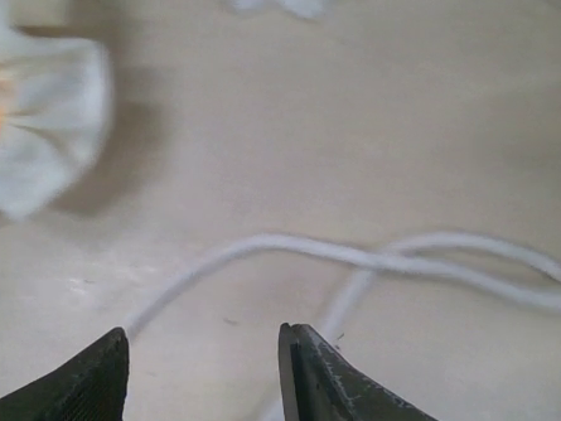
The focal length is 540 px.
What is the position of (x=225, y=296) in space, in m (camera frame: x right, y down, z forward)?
(-0.025, 0.038, 0.233)

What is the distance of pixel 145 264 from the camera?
23.4 centimetres

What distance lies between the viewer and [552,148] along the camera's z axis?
23.8 centimetres

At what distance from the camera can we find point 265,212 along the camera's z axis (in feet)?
0.774

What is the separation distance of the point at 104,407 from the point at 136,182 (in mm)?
148

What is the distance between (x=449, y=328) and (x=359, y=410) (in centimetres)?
15.8

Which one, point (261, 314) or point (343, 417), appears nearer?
point (343, 417)

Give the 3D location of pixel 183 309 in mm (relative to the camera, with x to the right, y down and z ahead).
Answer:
(-43, 43, 233)

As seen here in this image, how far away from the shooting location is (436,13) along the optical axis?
24.2cm

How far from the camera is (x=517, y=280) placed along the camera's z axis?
23.4cm

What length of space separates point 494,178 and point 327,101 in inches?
3.08

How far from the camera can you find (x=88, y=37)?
0.790 feet

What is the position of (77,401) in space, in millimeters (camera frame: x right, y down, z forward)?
(-34, 32, 87)

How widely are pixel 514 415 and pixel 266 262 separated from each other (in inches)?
4.85

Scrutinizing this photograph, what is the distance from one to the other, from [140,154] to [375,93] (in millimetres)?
105

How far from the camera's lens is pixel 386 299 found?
0.766ft

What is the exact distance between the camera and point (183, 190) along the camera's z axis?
0.236m

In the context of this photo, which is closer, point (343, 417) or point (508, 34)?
point (343, 417)

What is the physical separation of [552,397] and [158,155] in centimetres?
19.8

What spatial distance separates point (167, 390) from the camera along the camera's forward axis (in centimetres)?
23.0
